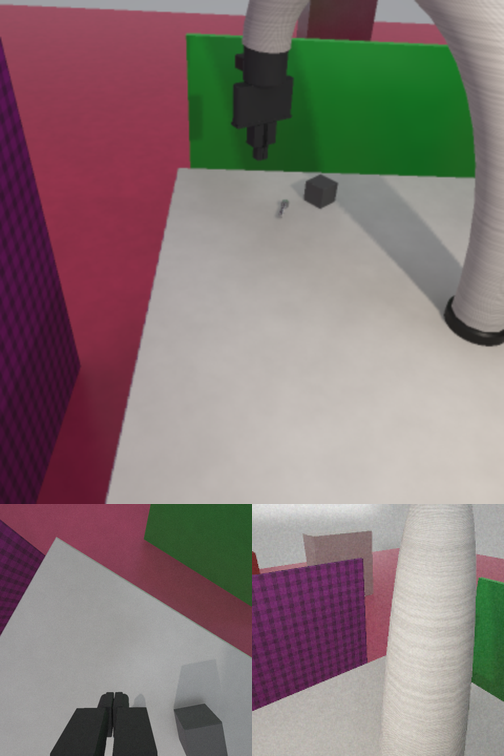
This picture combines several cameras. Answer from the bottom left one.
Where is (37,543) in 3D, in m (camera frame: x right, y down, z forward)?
(-0.448, -0.439, 0.843)

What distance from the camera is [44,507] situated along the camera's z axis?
83.3cm

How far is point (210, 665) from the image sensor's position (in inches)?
8.64

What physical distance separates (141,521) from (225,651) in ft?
2.759

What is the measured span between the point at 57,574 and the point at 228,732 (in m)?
0.309

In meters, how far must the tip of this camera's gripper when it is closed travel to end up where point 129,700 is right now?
0.093

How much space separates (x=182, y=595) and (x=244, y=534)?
38.4 centimetres

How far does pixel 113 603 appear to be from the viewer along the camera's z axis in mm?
216

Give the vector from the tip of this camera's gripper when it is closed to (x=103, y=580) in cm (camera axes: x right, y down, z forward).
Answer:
(-2.0, -12.6, 7.7)

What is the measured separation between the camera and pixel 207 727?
180mm

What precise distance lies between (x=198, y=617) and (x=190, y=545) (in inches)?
13.96

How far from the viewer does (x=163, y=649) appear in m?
0.219

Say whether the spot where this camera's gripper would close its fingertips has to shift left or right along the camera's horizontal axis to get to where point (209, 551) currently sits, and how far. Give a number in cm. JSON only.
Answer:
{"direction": "right", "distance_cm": 33.1}

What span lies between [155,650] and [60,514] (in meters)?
0.940

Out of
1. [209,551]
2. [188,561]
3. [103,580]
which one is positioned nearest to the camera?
[103,580]

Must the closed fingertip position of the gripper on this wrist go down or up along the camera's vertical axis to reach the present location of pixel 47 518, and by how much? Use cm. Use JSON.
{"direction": "up", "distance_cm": 62.4}

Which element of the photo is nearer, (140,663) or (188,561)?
(140,663)

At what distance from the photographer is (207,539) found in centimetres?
58.9

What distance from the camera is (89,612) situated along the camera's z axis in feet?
0.712

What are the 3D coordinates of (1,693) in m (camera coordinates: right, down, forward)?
(-0.168, 0.086, 0.224)

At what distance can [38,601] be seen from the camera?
217mm

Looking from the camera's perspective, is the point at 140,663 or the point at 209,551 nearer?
the point at 140,663

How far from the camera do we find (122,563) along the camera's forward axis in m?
0.845

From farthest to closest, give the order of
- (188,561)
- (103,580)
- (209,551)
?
(188,561)
(209,551)
(103,580)

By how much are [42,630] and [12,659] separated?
0.056 meters

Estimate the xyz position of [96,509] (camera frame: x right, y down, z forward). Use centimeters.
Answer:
(-14.8, -60.4, 83.1)

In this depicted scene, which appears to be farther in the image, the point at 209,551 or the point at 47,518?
the point at 47,518
